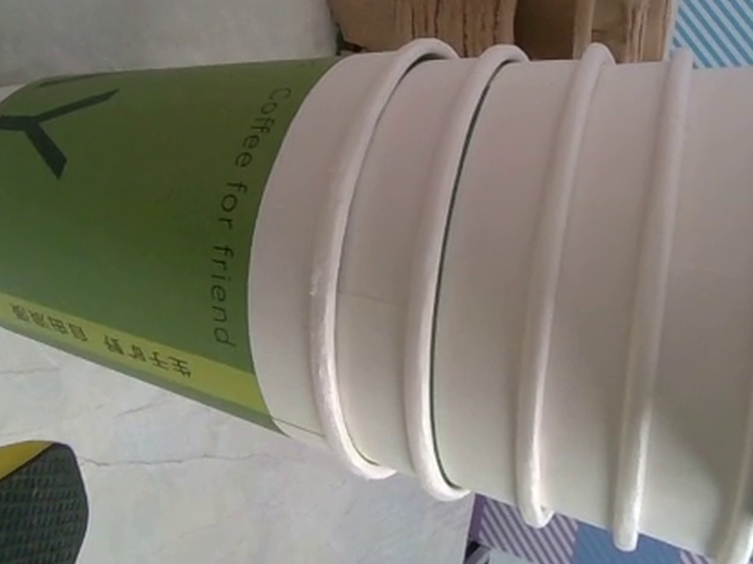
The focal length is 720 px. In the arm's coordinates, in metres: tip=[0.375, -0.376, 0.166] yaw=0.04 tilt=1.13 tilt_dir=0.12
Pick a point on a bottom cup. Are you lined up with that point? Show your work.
Bottom cup: at (127, 223)
Going straight down, the gripper lands: left of the picture
Offset right in the picture ≈ 0.017 m
Offset up in the picture ≈ 0.017 m
Picture right, in the arm's axes = (cos(yaw), sin(yaw)) = (cos(0.04), sin(0.04)) = (0.999, 0.040)
Picture up, in the arm's axes = (-sin(yaw), cos(yaw)) = (-0.040, 0.999)
Move = offset right × picture right + offset up × picture up = 0.017 × (0.999, 0.040) + 0.017 × (-0.040, 0.999) = (0.016, 0.018) m
Goal = tip + move = (0.375, -0.376) + (0.016, 0.018) = (0.391, -0.358) m
Length of the move = √(0.016² + 0.018²) = 0.024 m
Lined up (within 0.02 m)? 0.024 ≥ 0.02, so no
